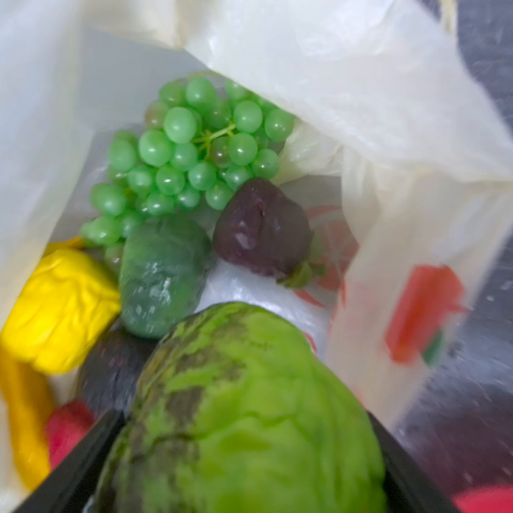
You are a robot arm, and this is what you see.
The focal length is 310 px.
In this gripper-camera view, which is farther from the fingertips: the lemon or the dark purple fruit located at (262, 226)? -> the lemon
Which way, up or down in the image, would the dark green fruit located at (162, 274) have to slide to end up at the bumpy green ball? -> down
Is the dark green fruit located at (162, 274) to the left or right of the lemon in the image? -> right
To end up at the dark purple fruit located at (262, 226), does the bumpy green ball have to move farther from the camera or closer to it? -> farther
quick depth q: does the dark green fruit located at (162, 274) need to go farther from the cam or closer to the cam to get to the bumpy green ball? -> closer
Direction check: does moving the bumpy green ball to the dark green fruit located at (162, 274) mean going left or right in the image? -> left
